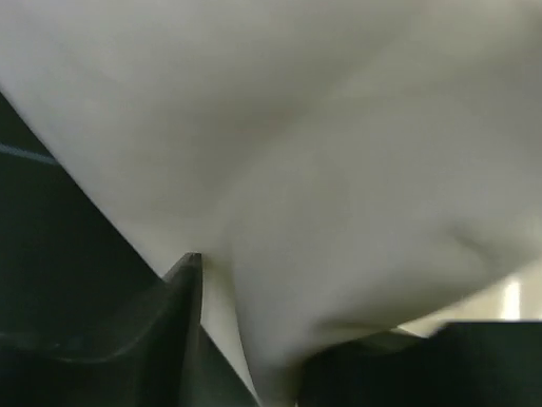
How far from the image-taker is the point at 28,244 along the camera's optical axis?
148 mm

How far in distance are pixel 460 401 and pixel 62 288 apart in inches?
6.08

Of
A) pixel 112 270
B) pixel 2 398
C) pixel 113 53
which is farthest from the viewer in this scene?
pixel 112 270

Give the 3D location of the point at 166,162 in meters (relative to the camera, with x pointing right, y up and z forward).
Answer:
(-0.039, 0.015, 0.153)

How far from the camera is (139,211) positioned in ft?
0.52

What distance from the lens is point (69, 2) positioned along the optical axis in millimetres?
140

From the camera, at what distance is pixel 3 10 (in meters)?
0.14

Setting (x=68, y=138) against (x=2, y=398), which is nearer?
(x=2, y=398)

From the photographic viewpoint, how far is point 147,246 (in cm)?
16.4

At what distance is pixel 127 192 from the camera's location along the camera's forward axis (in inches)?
6.20

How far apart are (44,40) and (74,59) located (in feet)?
0.04

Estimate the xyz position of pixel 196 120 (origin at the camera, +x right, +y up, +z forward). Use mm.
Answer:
(-27, 30, 152)

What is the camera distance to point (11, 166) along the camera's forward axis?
15.0 centimetres

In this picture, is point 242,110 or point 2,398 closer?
point 2,398

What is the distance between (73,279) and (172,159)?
61mm

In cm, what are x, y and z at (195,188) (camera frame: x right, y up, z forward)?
(-2.8, 0.6, 15.4)

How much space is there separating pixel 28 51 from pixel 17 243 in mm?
69

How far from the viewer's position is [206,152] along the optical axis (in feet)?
0.50

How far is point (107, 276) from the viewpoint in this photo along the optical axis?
166 mm

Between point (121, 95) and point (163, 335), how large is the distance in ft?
0.33

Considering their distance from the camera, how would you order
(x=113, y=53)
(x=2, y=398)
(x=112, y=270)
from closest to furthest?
(x=2, y=398)
(x=113, y=53)
(x=112, y=270)

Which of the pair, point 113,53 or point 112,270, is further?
point 112,270
